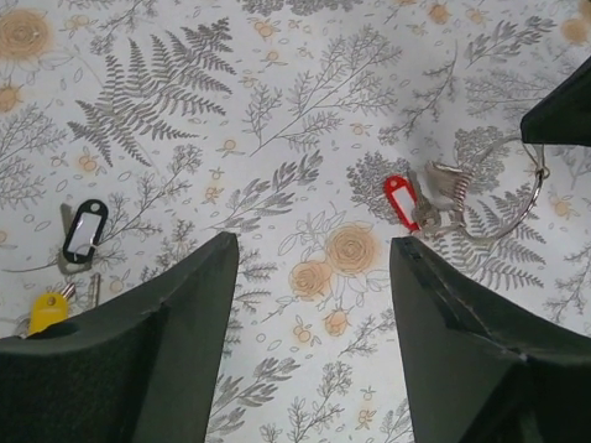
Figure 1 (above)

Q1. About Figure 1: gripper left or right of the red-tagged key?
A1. Left.

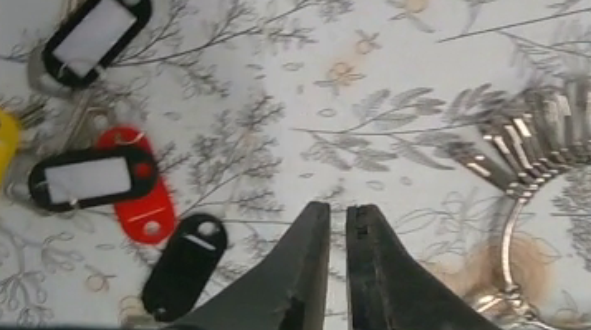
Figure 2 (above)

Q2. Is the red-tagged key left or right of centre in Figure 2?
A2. Left.

